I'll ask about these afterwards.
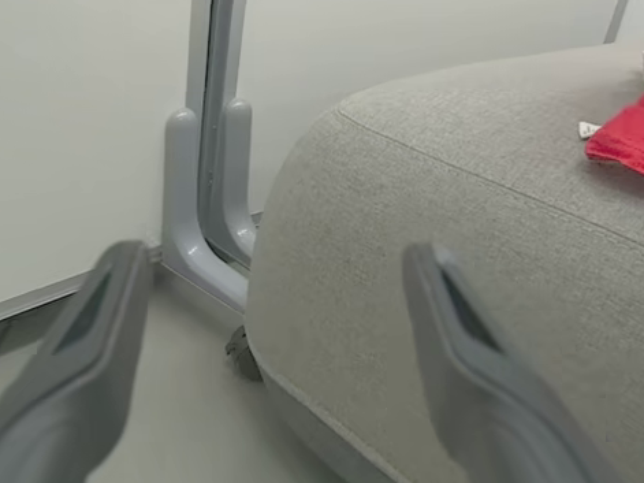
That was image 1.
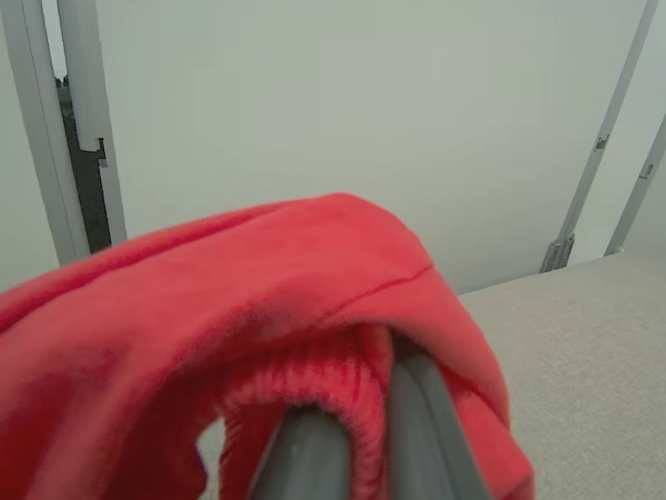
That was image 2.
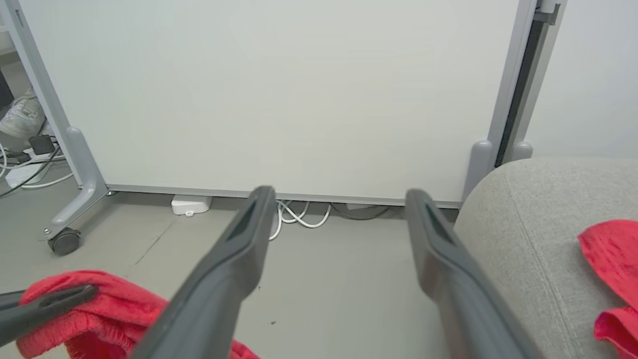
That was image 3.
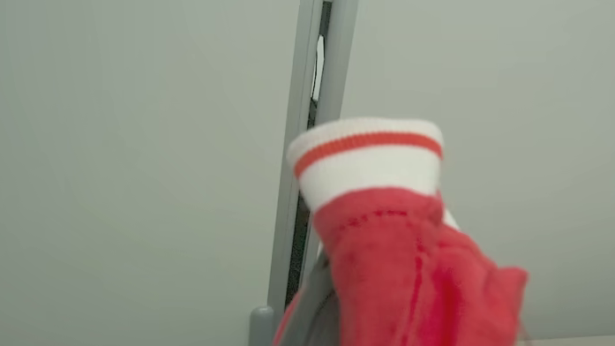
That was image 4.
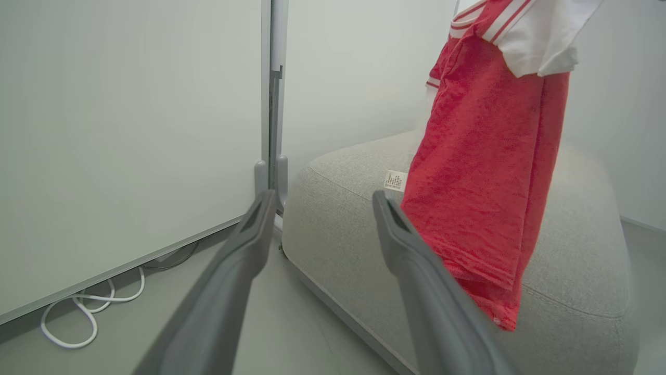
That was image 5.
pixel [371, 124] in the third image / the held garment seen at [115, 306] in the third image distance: 558 mm
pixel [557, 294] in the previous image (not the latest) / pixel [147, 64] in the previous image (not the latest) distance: 856 mm
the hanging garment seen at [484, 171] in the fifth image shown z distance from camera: 269 mm
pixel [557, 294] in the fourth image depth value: 830 mm
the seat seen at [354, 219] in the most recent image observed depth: 412 mm
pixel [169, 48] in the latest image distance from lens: 466 mm
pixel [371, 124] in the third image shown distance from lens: 681 mm
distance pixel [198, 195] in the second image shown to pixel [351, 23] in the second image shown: 291 mm
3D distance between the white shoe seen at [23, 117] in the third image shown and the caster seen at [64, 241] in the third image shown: 741 mm
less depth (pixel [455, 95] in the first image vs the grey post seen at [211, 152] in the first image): pixel [455, 95] in the first image
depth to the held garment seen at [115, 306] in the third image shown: 216 mm
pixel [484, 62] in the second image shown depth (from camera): 647 mm
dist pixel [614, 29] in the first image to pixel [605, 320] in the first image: 1321 mm
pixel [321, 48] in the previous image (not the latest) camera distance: 602 mm
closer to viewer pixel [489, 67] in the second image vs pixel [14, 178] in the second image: pixel [14, 178] in the second image
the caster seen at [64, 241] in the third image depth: 784 mm
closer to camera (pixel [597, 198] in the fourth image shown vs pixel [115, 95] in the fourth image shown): pixel [115, 95] in the fourth image shown
